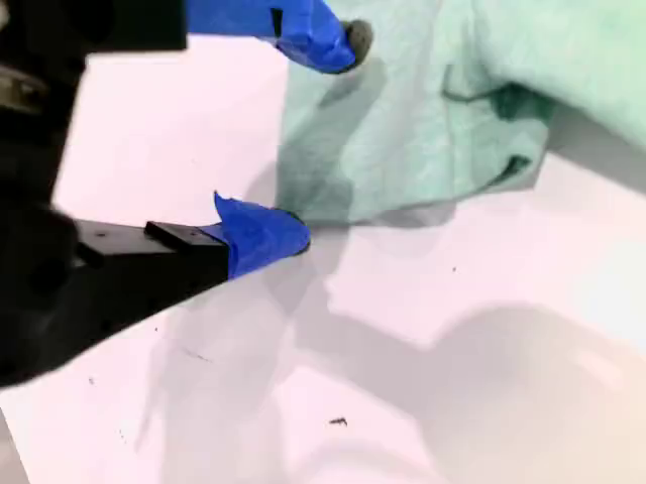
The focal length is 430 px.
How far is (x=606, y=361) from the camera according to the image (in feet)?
0.321
